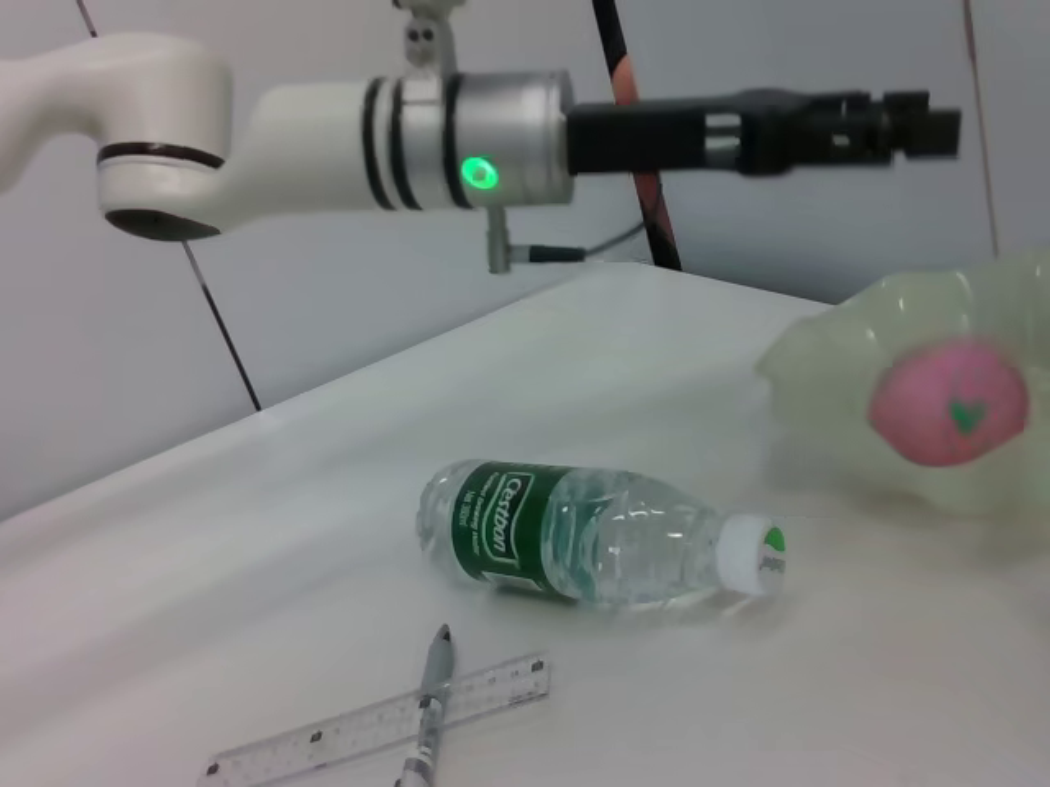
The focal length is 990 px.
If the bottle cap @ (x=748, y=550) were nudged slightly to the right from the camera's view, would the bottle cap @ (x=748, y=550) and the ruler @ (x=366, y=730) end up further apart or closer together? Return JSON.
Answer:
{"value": "further apart"}
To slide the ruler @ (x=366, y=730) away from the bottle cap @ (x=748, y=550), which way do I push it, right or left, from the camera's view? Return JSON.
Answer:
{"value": "left"}
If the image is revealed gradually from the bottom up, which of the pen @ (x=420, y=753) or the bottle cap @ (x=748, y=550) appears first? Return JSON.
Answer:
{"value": "the pen"}
